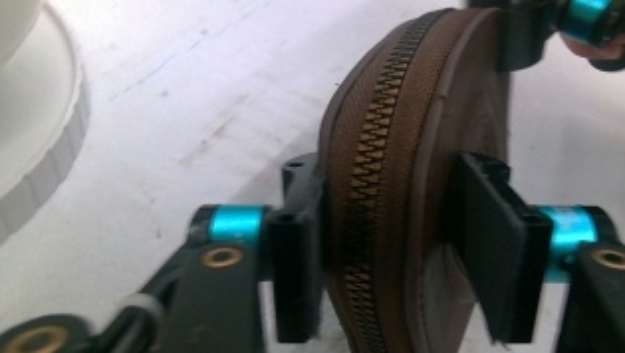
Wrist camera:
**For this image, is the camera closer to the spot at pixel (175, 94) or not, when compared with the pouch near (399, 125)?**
No

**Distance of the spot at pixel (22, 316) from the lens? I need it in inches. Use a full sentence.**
The estimated depth of the spot at pixel (22, 316) from the camera is 4.5 inches.

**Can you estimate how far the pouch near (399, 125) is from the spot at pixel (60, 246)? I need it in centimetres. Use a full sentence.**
In the real scene, the spot at pixel (60, 246) and the pouch near (399, 125) are separated by 10.2 centimetres, point to point.

